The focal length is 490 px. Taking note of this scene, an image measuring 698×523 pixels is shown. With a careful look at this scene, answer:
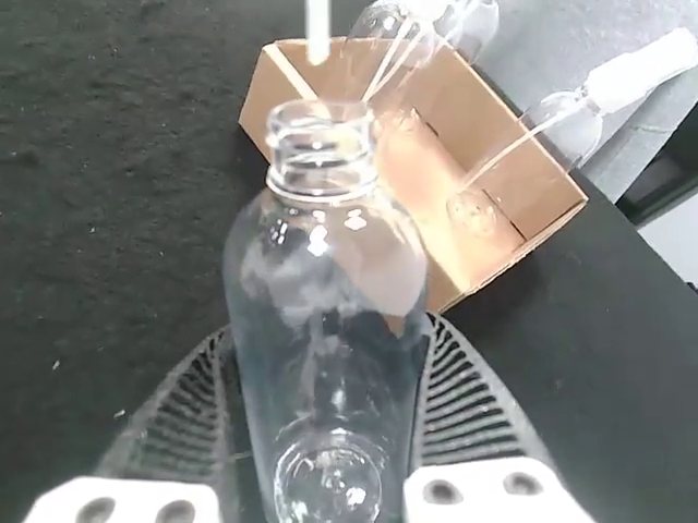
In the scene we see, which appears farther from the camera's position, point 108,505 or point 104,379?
point 104,379

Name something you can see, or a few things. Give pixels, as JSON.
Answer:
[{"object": "uncapped clear bottle", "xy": [323, 252]}]

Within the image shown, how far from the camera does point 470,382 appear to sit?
0.099 meters

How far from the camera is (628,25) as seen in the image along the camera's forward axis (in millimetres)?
495

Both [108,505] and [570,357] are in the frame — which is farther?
[570,357]

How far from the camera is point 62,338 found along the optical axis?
0.586 ft

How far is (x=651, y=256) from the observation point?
38.4 cm

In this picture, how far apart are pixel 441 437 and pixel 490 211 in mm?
247

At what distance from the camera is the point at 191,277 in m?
0.212

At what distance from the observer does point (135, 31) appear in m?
0.275

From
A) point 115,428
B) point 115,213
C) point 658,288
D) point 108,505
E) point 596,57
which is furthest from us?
point 596,57

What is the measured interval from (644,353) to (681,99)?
33.4 centimetres

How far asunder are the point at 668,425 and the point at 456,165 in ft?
0.671

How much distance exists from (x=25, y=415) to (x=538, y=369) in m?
0.236

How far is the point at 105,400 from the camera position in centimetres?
17.4

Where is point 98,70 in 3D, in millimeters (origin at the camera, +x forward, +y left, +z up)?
(248, 122, 92)

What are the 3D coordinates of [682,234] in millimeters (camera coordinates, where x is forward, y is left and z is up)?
(1110, -757, 45)

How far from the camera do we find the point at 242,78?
0.292 metres
